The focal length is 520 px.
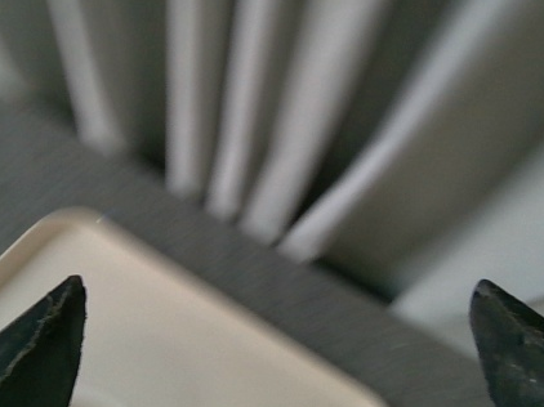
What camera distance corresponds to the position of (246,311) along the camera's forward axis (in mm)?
421

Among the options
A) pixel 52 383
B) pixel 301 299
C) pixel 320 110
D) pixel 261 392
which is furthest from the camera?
pixel 301 299

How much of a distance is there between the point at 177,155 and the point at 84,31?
0.110 meters

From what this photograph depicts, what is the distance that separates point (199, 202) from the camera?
1.366 ft

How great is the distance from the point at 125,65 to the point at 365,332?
280 millimetres

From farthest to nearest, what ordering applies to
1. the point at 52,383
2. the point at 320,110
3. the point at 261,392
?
the point at 261,392, the point at 320,110, the point at 52,383

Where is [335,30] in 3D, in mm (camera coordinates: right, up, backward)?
(31, 84, -247)

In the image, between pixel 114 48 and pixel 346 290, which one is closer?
pixel 114 48

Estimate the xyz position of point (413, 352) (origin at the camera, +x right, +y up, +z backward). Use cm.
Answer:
(11.2, -11.9, -42.5)

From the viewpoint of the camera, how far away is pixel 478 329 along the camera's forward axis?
0.331 feet

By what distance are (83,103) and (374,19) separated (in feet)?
0.761

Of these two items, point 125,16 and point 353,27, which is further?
point 125,16

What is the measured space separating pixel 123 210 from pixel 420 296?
0.255m

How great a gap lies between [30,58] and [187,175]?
15.3cm

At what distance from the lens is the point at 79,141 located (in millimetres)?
484

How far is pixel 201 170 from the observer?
0.381 metres

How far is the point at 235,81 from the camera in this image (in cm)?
29.3

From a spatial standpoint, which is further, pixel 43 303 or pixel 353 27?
pixel 353 27

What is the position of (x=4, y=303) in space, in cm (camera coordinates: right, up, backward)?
(-21.3, -8.0, -39.7)

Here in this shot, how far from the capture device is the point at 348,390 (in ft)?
1.297

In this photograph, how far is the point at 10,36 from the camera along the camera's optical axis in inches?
14.15

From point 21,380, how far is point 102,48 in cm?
28.7

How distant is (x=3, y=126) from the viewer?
0.481 metres
